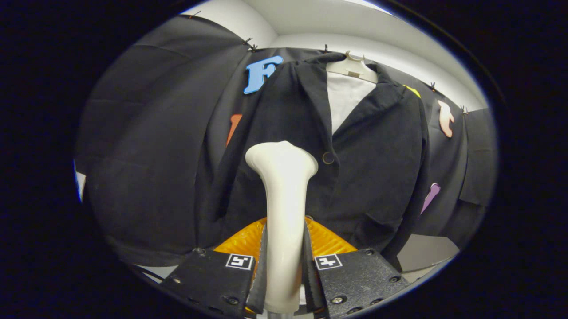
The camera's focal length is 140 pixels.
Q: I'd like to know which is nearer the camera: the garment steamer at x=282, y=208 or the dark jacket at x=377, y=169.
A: The garment steamer.
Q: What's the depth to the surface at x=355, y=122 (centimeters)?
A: 22.3 centimetres.
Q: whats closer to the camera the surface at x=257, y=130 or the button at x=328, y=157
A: The button at x=328, y=157.
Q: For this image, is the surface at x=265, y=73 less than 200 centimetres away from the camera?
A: Yes.
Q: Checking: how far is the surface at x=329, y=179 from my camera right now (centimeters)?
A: 23.0 centimetres.
